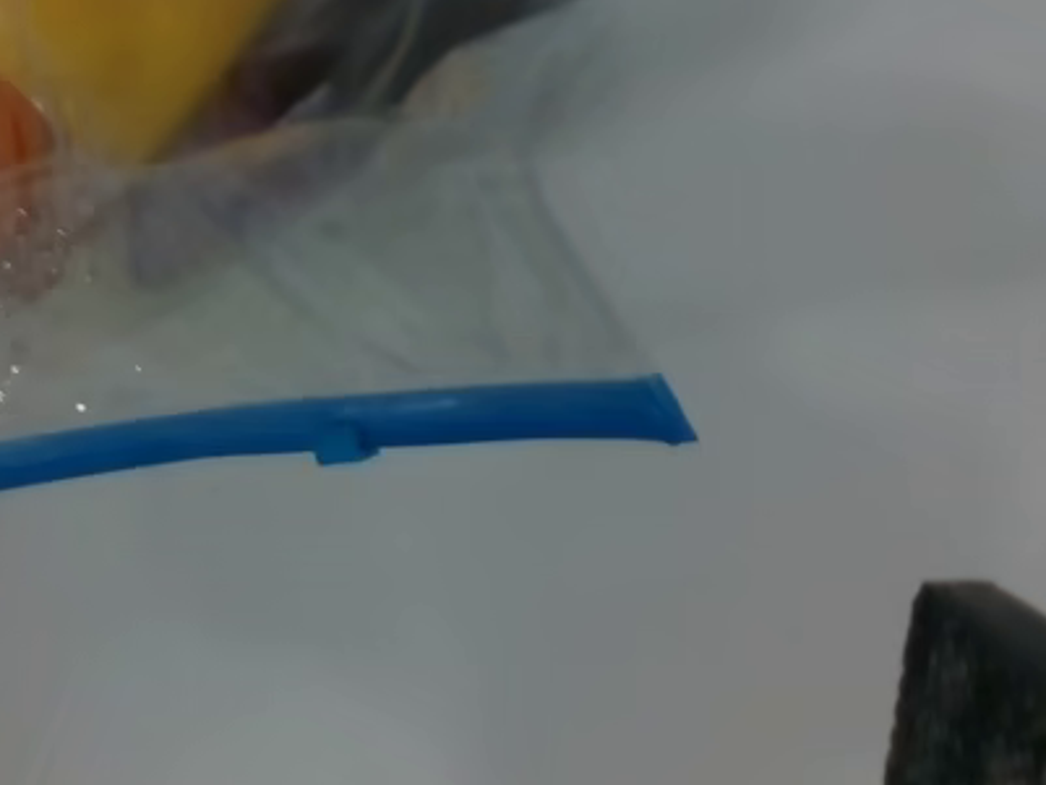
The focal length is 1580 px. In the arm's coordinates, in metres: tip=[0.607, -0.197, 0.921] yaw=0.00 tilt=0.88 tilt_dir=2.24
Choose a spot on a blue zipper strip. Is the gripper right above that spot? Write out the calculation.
Blue zipper strip: at (340, 431)
Going straight down, the gripper lands at: (905, 697)
Offset right in the picture ≈ -0.099 m
Offset up in the picture ≈ 0.050 m
Picture right, in the arm's axes = (cos(yaw), sin(yaw)) = (cos(0.00), sin(0.00)) = (1.000, 0.000)
Picture up, in the arm's axes = (-sin(yaw), cos(yaw)) = (0.000, 1.000)
Move = offset right × picture right + offset up × picture up = -0.099 × (1.000, 0.000) + 0.050 × (0.000, 1.000) = (-0.099, 0.050) m
Target = tip + move = (0.607, -0.197) + (-0.099, 0.050) = (0.508, -0.147) m
Length of the move = √((-0.099)² + 0.050²) = 0.111 m
Lined up (within 0.02 m)? 0.111 ≥ 0.02, so no
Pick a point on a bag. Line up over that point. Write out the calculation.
Bag: at (136, 170)
Going straight down, the gripper lands at: (905, 697)
Offset right in the picture ≈ -0.135 m
Offset up in the picture ≈ 0.105 m
Picture right, in the arm's axes = (cos(yaw), sin(yaw)) = (cos(0.00), sin(0.00)) = (1.000, 0.000)
Picture up, in the arm's axes = (-sin(yaw), cos(yaw)) = (0.000, 1.000)
Move = offset right × picture right + offset up × picture up = -0.135 × (1.000, 0.000) + 0.105 × (0.000, 1.000) = (-0.135, 0.105) m
Target = tip + move = (0.607, -0.197) + (-0.135, 0.105) = (0.472, -0.092) m
Length of the move = √((-0.135)² + 0.105²) = 0.171 m
Lined up before moving (within 0.02 m)? 0.171 ≥ 0.02, so no
